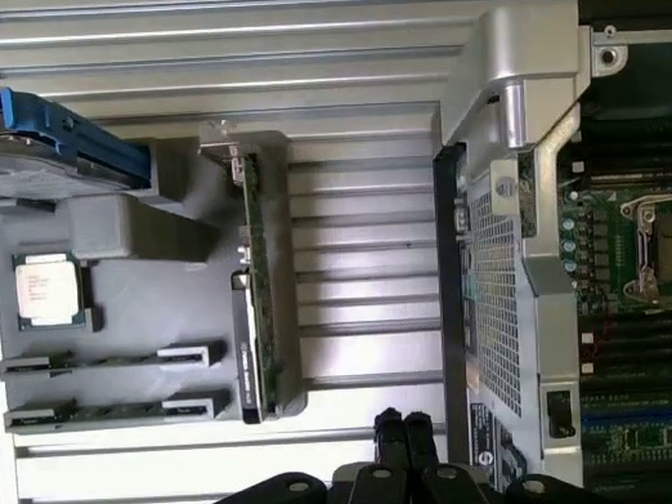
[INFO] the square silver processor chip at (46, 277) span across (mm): 45
